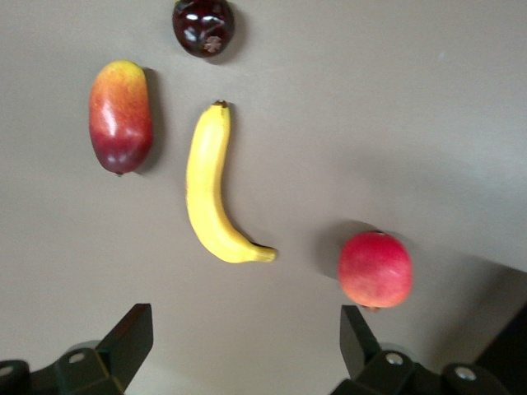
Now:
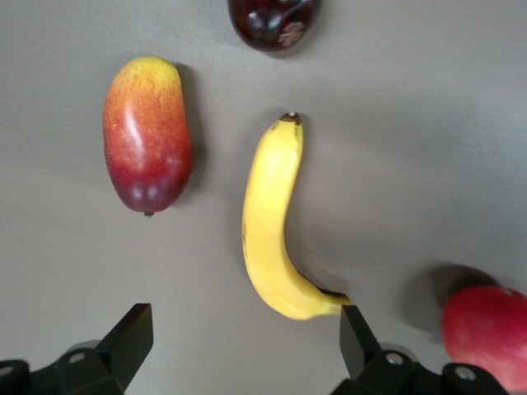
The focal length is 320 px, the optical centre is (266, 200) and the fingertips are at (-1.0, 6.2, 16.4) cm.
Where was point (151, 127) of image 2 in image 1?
[121, 106]
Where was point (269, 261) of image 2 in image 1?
[206, 213]
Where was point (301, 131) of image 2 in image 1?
[227, 112]
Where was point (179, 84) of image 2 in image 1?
[143, 79]
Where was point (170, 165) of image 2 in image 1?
[134, 135]
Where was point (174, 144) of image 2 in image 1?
[137, 120]
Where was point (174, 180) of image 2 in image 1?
[137, 147]
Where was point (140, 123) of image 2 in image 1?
[113, 102]
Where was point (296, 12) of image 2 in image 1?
[215, 30]
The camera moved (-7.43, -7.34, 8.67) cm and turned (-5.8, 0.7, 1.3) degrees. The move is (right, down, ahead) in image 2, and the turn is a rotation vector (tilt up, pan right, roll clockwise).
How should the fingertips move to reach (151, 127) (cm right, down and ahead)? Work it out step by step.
Match in image 1: (121, 106)
Lens distortion: small
With the camera's turn undone = (121, 106) rotated by (5.8, -0.7, -1.3) degrees = (108, 72)
Parallax in y = 72 - 127 = -55 px
Pixels from centre = 72 - 200 = -128 px
Depth = (focal length × move down - pixels from centre × move ahead) / parallax = (320 × (-7.34) - (-128) × 8.67) / (-55) = (-2348.8 - (-1109.76)) / (-55) = -1239.04 / (-55) = 22.5 cm
Right of the camera = (x - centre x) × depth / focal length = (151 - 266) × 22.5 / 320 = -8.1 cm
Down from the camera = (y - centre y) × depth / focal length = (127 - 200) × 22.5 / 320 = -5.1 cm
Offset = (right, down, depth) - fingertips = (-8.1, -5.1, 22.5) - (-1.0, 6.2, 16.4) = (-7.1, -11.3, 6.1) cm
Would the fingertips close on that exact spot? no
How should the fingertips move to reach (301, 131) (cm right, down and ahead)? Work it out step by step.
Match in image 1: (227, 112)
Lens distortion: small
With the camera's turn undone = (227, 112) rotated by (5.8, -0.7, -1.3) degrees = (219, 77)
Parallax in x = 219 - 301 = -82 px
Pixels from centre = 219 - 266 = -47 px
Depth = (focal length × move right - pixels from centre × move ahead) / parallax = (320 × (-7.43) - (-47) × 8.67) / (-82) = (-2377.6 - (-407.49)) / (-82) = -1970.11 / (-82) = 24.0 cm
Right of the camera = (x - centre x) × depth / focal length = (301 - 266) × 24.0 / 320 = 2.6 cm
Down from the camera = (y - centre y) × depth / focal length = (131 - 200) × 24.0 / 320 = -5.2 cm
Offset = (right, down, depth) - fingertips = (2.6, -5.2, 24.0) - (-1.0, 6.2, 16.4) = (3.6, -11.4, 7.6) cm
Would the fingertips close on that exact spot? no
